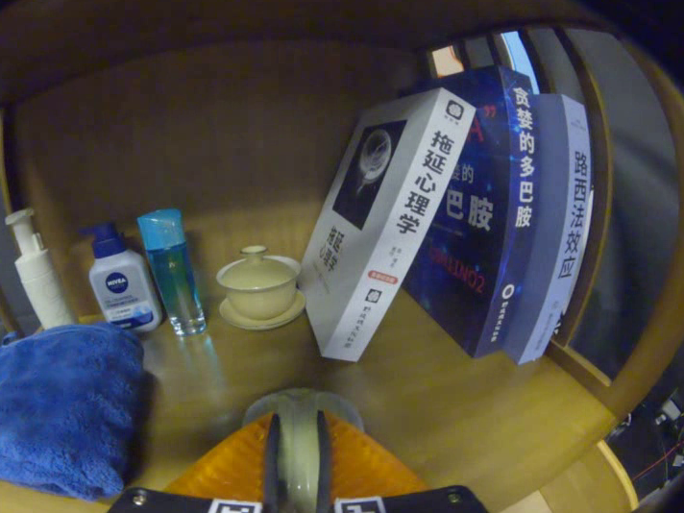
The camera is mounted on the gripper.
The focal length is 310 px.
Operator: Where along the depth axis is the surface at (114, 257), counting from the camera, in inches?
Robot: 9.9 in.
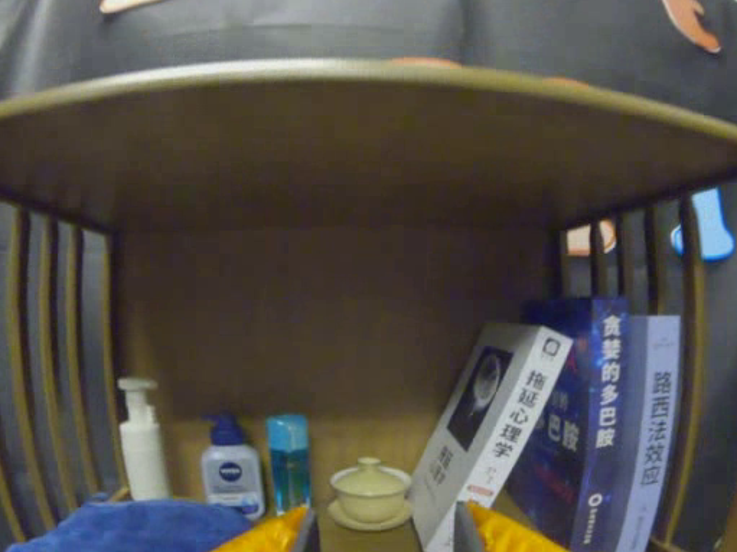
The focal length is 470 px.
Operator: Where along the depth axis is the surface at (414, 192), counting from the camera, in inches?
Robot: 16.0 in.
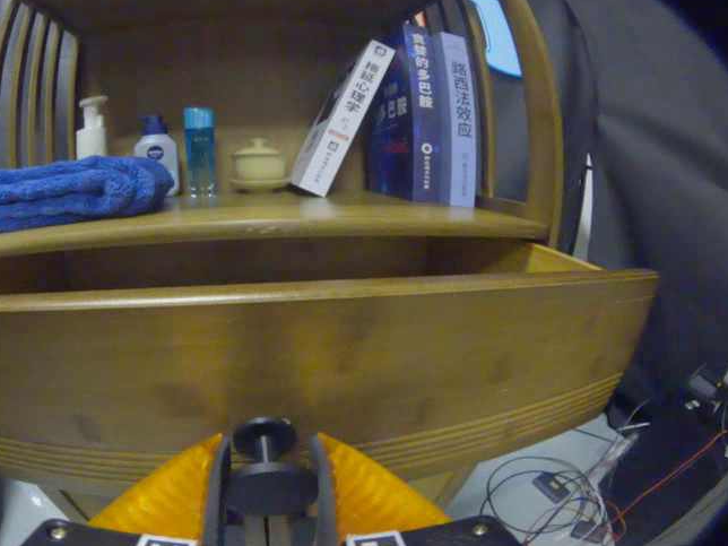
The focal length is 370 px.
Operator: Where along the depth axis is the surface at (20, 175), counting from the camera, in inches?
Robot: 8.1 in.
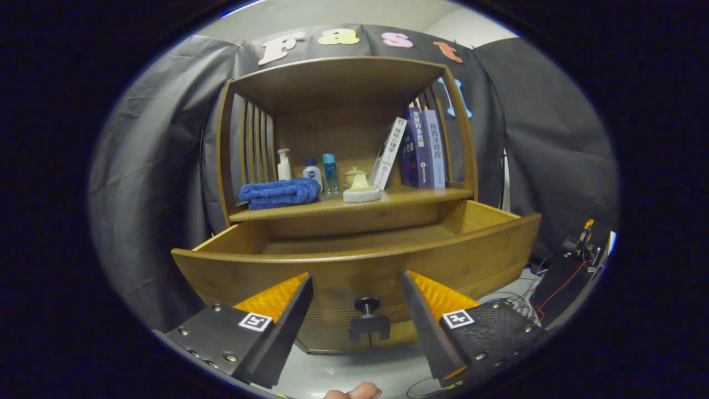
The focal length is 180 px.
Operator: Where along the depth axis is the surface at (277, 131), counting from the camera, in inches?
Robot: 23.8 in.
